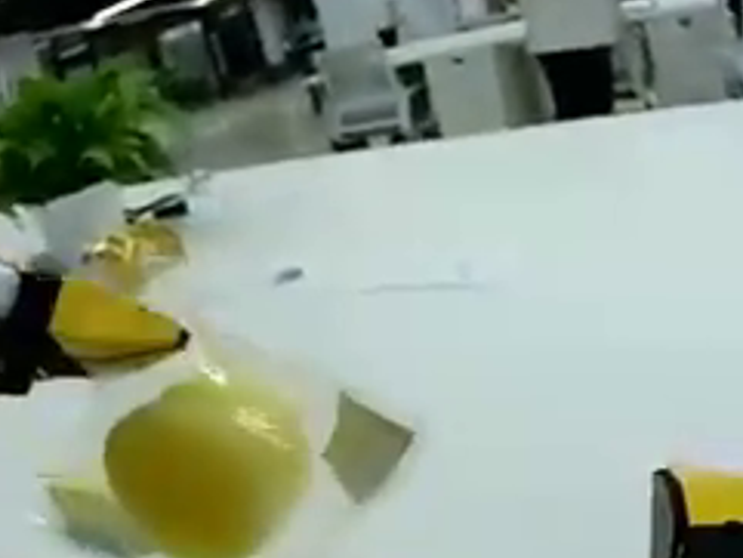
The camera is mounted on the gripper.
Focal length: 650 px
(1) Between the round yellow silicone block at (211, 460) and the potted plant, which one is actually smaller?
[A] the round yellow silicone block
[B] the potted plant
Solution: [A]
(2) To place the potted plant at the round yellow silicone block at (211, 460), which direction across the image would it travel, left or right?
[A] left
[B] right
Solution: [B]
(3) In this wrist-camera image, is the potted plant closer to the camera than the round yellow silicone block at (211, 460) or farther from it?
[A] closer
[B] farther
Solution: [B]
